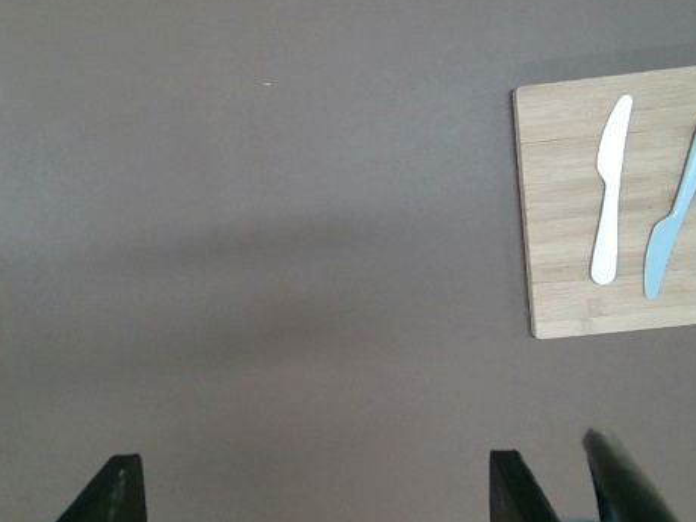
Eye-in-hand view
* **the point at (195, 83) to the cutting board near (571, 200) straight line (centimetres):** 37
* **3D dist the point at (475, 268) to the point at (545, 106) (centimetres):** 16
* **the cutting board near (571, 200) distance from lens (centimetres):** 54
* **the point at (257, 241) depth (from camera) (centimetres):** 57
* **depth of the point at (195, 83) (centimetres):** 56
